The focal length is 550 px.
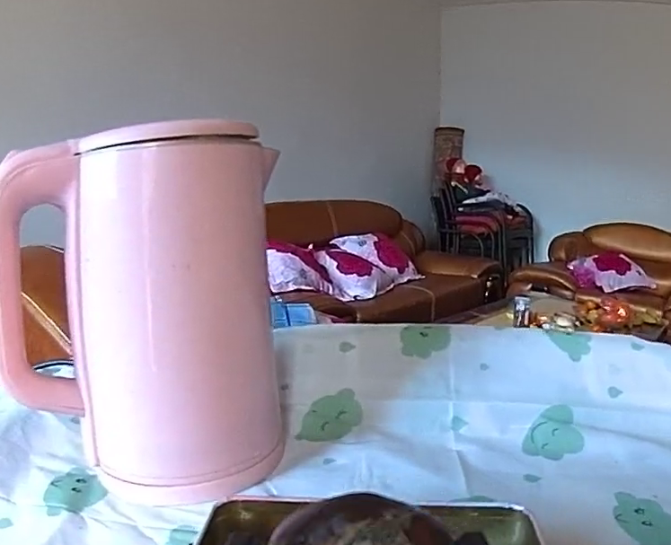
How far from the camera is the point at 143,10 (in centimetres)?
252.6

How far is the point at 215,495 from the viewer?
314 mm

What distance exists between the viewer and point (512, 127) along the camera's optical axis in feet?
14.569

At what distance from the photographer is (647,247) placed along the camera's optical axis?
3.459 m

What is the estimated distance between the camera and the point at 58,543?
0.832 ft

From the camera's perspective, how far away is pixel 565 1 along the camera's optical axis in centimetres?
402.9

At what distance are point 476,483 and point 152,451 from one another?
0.208 m

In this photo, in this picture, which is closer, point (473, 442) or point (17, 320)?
point (17, 320)

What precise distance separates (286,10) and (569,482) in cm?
354.2

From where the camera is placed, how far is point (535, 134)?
14.170 ft

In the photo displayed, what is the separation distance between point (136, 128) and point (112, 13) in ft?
8.711

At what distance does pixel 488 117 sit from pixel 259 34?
7.389ft

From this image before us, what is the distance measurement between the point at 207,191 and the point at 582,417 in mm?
332

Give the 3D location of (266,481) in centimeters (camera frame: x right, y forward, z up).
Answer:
(-4.7, 33.9, -13.6)

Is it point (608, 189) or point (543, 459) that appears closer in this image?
point (543, 459)

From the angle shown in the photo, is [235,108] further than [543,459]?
Yes

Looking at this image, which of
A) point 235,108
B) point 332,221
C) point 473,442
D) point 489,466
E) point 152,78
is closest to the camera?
point 489,466

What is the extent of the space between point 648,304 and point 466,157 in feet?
7.371

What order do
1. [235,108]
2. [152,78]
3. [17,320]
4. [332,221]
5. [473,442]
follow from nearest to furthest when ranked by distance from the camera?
[17,320] → [473,442] → [152,78] → [235,108] → [332,221]

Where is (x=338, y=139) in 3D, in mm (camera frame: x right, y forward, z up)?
(13, 3783, 939)

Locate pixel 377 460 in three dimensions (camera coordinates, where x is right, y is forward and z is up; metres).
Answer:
(0.029, 0.356, -0.127)

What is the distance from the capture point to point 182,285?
0.309 meters

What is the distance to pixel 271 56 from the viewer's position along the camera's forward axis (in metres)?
3.242
